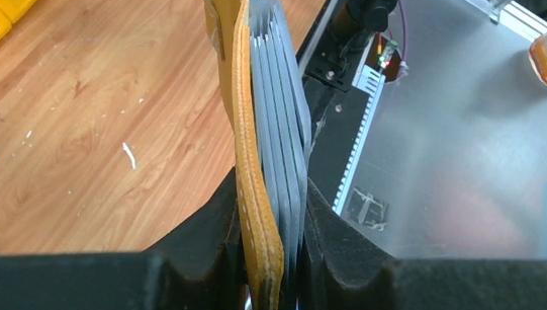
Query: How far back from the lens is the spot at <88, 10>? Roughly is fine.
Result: ~54 cm
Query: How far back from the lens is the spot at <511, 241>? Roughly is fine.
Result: ~63 cm
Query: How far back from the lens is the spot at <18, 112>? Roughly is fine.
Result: ~47 cm
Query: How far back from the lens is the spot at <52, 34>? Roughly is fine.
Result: ~52 cm
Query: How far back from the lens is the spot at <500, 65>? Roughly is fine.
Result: ~78 cm
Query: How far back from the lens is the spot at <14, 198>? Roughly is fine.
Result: ~44 cm
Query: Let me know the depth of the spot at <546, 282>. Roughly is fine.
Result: ~3 cm
